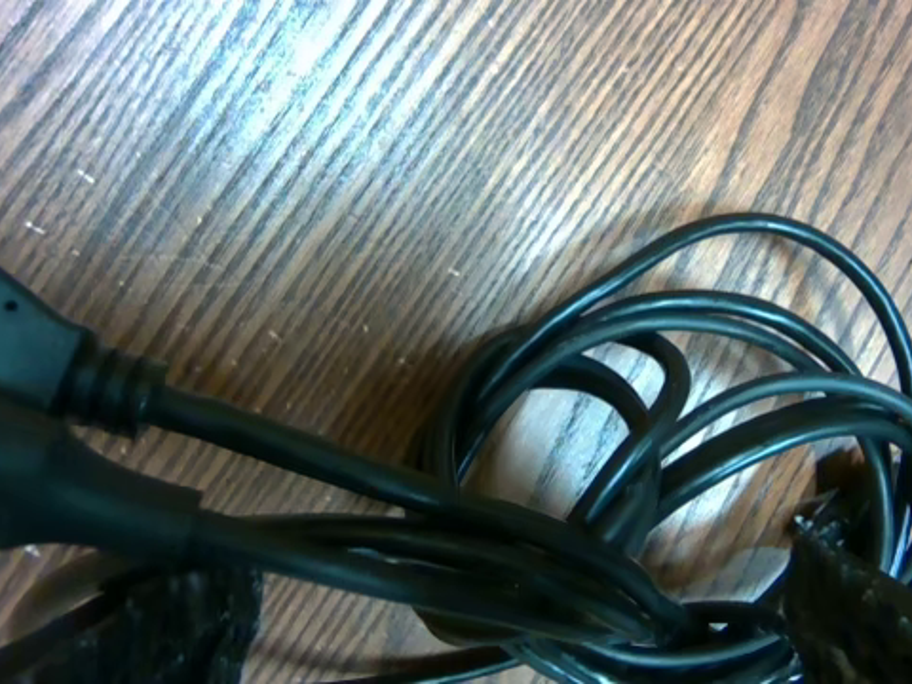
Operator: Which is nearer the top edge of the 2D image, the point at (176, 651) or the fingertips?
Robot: The fingertips are nearer the top of the 2D image than the point at (176, 651).
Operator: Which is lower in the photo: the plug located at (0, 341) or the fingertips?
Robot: In the photo, the fingertips appear lower than the plug located at (0, 341).
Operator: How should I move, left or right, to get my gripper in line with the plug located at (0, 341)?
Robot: I'd say left.
